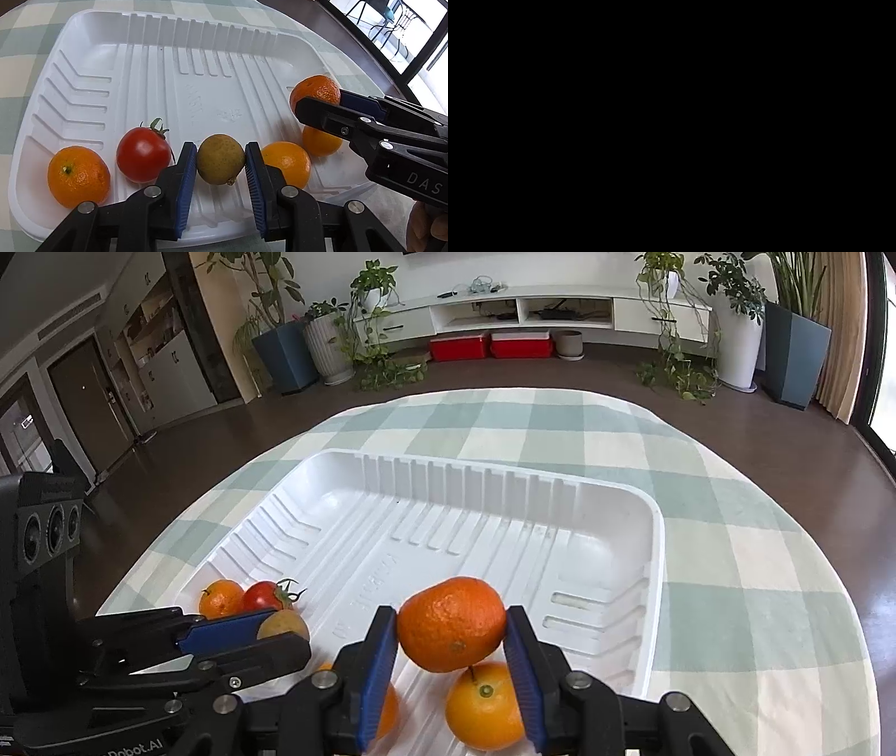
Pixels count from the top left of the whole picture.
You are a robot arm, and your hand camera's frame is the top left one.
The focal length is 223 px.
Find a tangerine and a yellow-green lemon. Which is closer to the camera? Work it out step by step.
Tangerine: pixel (315, 91), depth ≈ 15.1 cm
Yellow-green lemon: pixel (221, 164), depth ≈ 10.9 cm
Comparison: 10.9 < 15.1
Closer: yellow-green lemon
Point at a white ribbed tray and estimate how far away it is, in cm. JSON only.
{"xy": [170, 64], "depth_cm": 21.7}
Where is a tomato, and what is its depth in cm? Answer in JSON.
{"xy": [143, 159], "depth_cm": 11.7}
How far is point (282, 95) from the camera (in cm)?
23.5
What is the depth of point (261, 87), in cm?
23.5
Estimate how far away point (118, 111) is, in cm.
16.4
